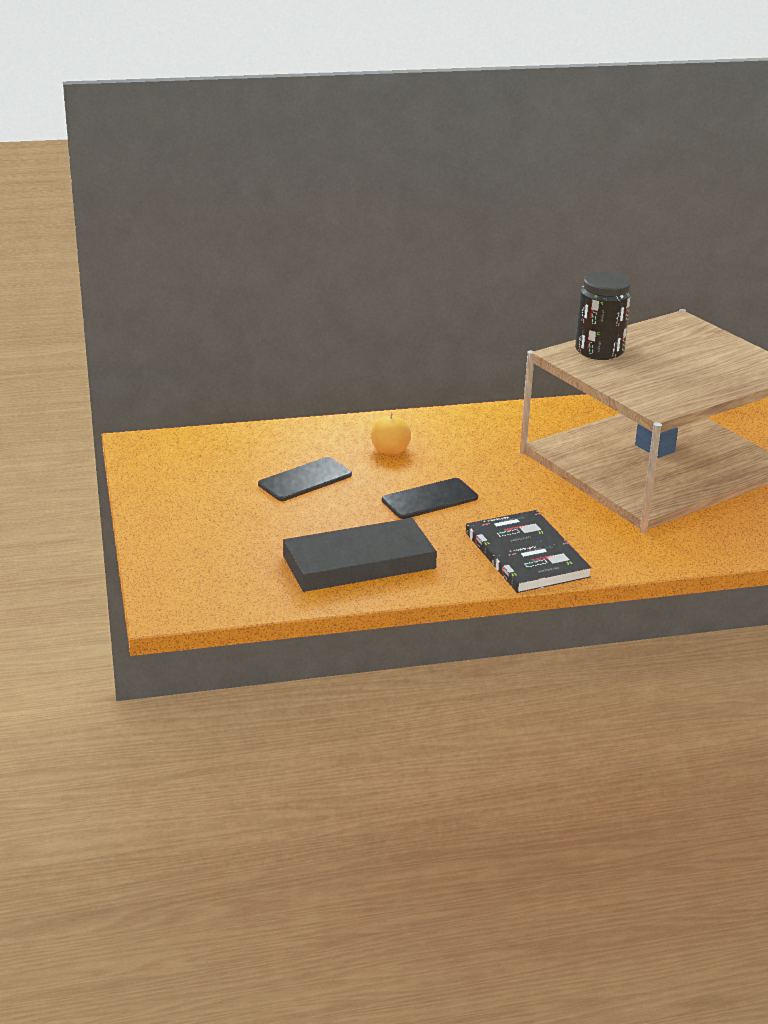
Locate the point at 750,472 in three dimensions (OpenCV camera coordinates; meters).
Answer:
(0.598, -0.064, 2.419)

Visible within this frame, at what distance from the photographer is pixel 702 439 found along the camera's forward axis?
251.4 cm

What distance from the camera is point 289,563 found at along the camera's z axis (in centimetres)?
216.5

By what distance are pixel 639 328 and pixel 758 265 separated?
0.543m

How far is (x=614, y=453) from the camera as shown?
246.4cm

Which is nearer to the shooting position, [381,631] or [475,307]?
[475,307]

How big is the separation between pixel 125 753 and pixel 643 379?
131.2 centimetres

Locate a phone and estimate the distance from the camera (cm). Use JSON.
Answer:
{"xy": [429, 498], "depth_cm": 233.8}

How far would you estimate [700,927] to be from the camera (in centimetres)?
258.9

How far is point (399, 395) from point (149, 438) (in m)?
0.573

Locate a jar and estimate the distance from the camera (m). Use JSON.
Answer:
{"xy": [603, 315], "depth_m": 2.333}

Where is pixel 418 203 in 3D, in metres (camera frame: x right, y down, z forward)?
(0.062, -0.558, 2.682)

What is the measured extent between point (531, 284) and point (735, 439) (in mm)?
534

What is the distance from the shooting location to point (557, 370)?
7.723 feet

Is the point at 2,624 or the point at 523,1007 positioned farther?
the point at 2,624

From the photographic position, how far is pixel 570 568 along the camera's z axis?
2.156 m

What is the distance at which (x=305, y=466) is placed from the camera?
7.931 ft

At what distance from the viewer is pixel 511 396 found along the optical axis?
2.931 meters

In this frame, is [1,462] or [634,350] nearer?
[634,350]
